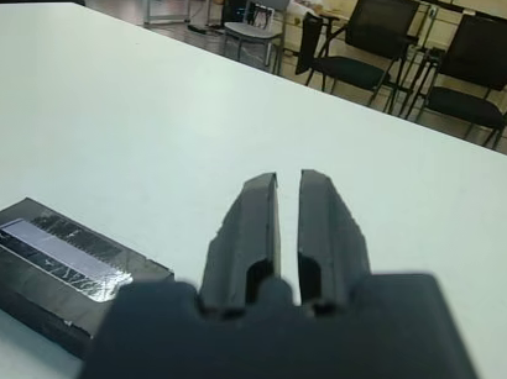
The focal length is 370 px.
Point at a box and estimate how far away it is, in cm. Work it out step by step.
Position in the image: (56, 273)
Edge pixels: (18, 320), (79, 224)
Size in the image = sqrt((79 - 18)**2 + (320 - 224)**2) = 114 px
Actual size ~ 6.2 cm
Depth = focal length * actual size / size in the image = 370 * 6.2 / 114 = 20.1 cm
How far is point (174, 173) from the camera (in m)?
0.35
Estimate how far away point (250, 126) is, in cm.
48.9
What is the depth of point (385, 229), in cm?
34.9
